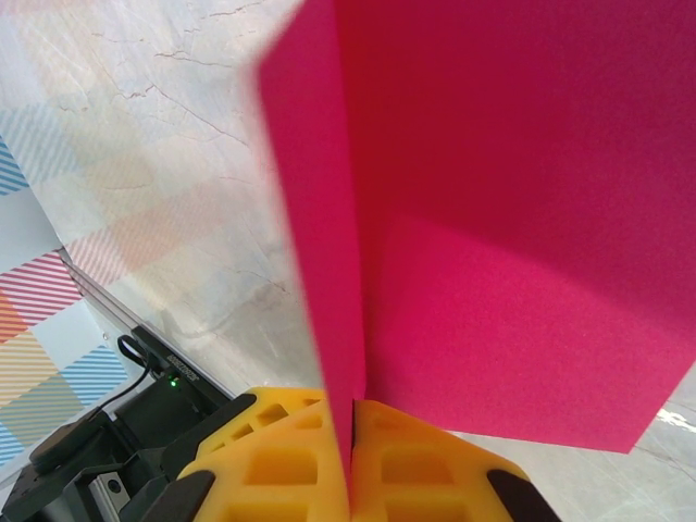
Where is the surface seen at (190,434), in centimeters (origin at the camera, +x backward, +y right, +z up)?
(-15.8, -5.7, -6.4)

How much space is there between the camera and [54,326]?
590mm

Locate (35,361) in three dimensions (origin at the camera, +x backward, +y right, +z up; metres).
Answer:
(-0.585, -0.425, -0.137)

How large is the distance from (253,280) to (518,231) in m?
0.140

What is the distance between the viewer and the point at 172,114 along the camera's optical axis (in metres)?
0.182

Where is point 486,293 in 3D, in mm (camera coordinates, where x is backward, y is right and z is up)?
(-112, 38, -8)

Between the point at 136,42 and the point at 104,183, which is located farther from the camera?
the point at 104,183

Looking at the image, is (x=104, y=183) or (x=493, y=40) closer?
(x=493, y=40)

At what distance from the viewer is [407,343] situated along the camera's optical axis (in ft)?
0.459

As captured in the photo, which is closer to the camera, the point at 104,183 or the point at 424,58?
the point at 424,58

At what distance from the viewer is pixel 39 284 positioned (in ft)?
1.833

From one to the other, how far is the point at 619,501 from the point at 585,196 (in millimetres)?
97

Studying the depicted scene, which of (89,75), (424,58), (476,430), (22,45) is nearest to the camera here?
(424,58)

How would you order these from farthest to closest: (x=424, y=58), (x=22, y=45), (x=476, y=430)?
1. (x=22, y=45)
2. (x=476, y=430)
3. (x=424, y=58)

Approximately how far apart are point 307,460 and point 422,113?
0.077 metres

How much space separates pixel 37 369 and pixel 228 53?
0.635 m

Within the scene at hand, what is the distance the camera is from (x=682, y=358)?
0.090 meters

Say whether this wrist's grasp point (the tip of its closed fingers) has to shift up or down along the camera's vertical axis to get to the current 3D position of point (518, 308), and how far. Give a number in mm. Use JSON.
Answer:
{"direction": "up", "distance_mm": 23}

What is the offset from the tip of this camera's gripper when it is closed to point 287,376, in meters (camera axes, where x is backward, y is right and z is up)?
(-0.152, -0.033, -0.030)

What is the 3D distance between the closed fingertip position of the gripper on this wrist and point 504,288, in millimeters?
51

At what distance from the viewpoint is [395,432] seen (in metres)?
0.074

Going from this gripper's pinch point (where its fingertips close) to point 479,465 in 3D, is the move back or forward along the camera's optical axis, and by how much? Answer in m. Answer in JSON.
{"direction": "back", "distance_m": 0.030}

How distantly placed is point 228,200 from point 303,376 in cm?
10.2

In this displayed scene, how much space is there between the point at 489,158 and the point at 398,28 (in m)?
0.035

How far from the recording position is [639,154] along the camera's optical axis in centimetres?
7.7

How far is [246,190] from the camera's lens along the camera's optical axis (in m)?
0.173

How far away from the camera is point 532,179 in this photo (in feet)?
0.299
